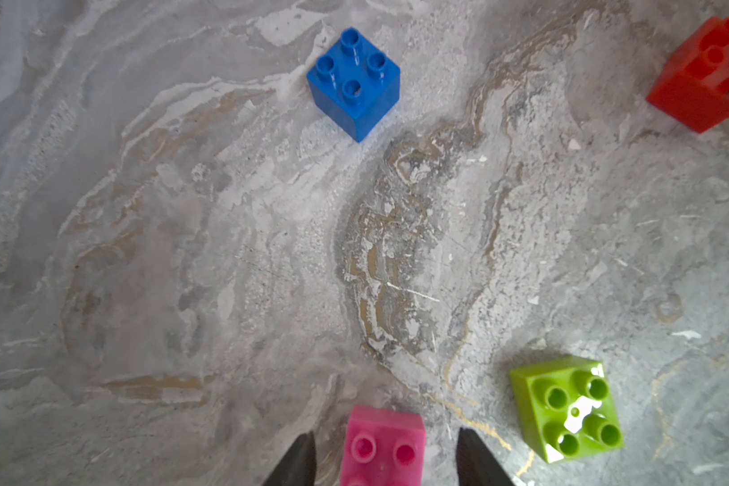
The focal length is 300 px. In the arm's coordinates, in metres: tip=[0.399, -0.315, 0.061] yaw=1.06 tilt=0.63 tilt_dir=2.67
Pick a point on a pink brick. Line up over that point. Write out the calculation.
Pink brick: pixel (381, 460)
Going straight down, the gripper lands at: (388, 419)
Offset right in the image: about -0.003 m
Offset up in the image: about -0.015 m
Image right, in the arm's axes = (cos(yaw), sin(yaw)) = (cos(1.06), sin(1.06)) = (0.489, 0.872)
Image up, in the arm's axes = (-sin(yaw), cos(yaw)) = (-0.872, 0.489)
Move = offset right * image right + offset up * image up = -0.003 * (0.489, 0.872) + (-0.015) * (-0.872, 0.489) = (0.012, -0.010) m
New position = tip + move = (0.399, -0.315) + (0.012, -0.010) = (0.411, -0.325) m
Length of the move = sqrt(0.012^2 + (-0.010)^2) = 0.016 m
Already lined up (within 0.02 m)? 0.016 < 0.02, so yes
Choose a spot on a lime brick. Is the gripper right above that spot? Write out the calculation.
Lime brick: pixel (567, 407)
Going straight down, the gripper lands at: (388, 419)
Offset right in the image: about 0.069 m
Offset up in the image: about 0.004 m
Image right, in the arm's axes = (cos(yaw), sin(yaw)) = (cos(1.06), sin(1.06)) = (0.489, 0.872)
Image up, in the arm's axes = (-sin(yaw), cos(yaw)) = (-0.872, 0.489)
Move = offset right * image right + offset up * image up = 0.069 * (0.489, 0.872) + 0.004 * (-0.872, 0.489) = (0.030, 0.062) m
New position = tip + move = (0.399, -0.315) + (0.030, 0.062) = (0.429, -0.253) m
Length of the move = sqrt(0.030^2 + 0.062^2) = 0.069 m
Lined up (within 0.02 m)? 0.069 >= 0.02, so no
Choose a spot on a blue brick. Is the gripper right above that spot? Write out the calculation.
Blue brick: pixel (355, 81)
Going straight down, the gripper lands at: (388, 419)
Offset right in the image: about -0.013 m
Offset up in the image: about 0.134 m
Image right, in the arm's axes = (cos(yaw), sin(yaw)) = (cos(1.06), sin(1.06)) = (0.489, 0.872)
Image up, in the arm's axes = (-sin(yaw), cos(yaw)) = (-0.872, 0.489)
Move = offset right * image right + offset up * image up = -0.013 * (0.489, 0.872) + 0.134 * (-0.872, 0.489) = (-0.123, 0.054) m
New position = tip + move = (0.399, -0.315) + (-0.123, 0.054) = (0.276, -0.261) m
Length of the move = sqrt((-0.123)^2 + 0.054^2) = 0.134 m
Lined up (within 0.02 m)? 0.134 >= 0.02, so no
